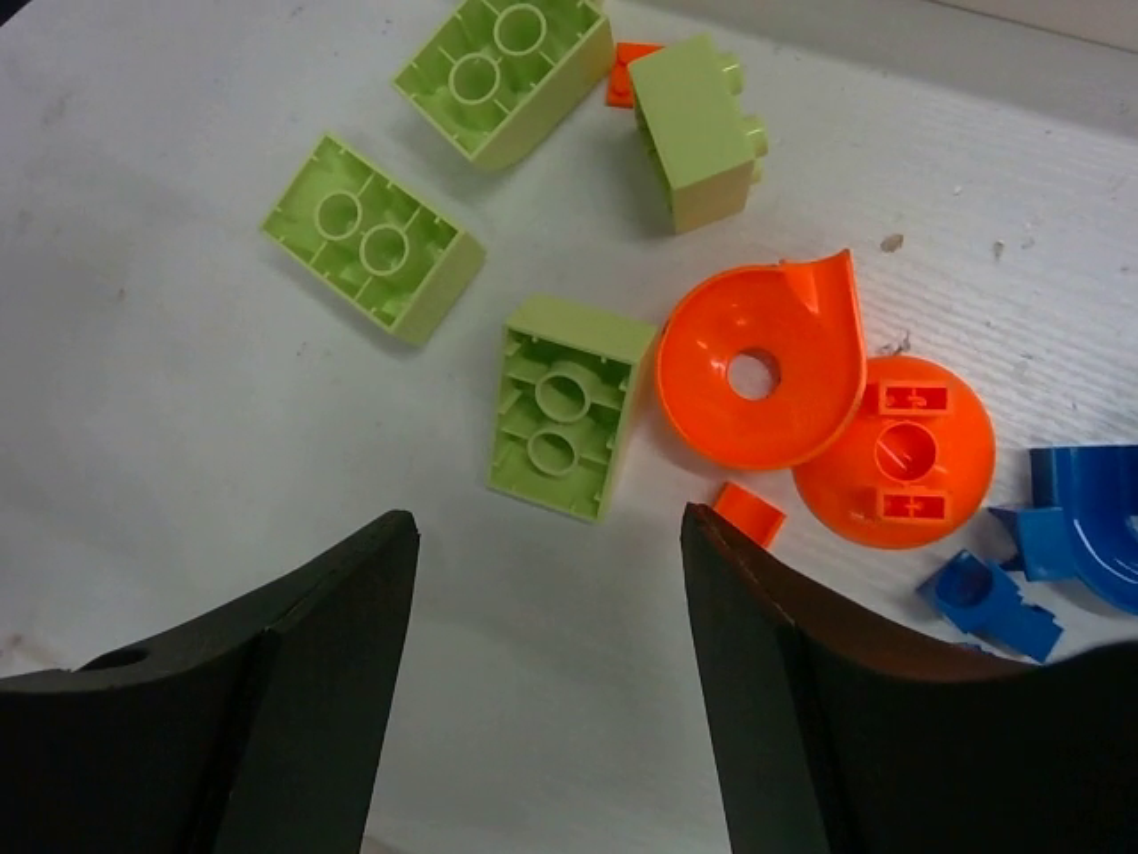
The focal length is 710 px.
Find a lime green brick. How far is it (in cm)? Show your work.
Pixel: (575, 365)
Edges: (533, 503), (588, 308)
Apparent size = sqrt((588 - 533)^2 + (503 - 308)^2) = 203 px
True size: about 5.0 cm
Depth = focal length * true size / apparent size = 710 * 5.0 / 203 = 17.5 cm
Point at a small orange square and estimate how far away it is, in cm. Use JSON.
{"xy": [614, 98], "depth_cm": 18.6}
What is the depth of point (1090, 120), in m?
0.167
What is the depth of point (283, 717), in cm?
8.2
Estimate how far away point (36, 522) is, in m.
0.214
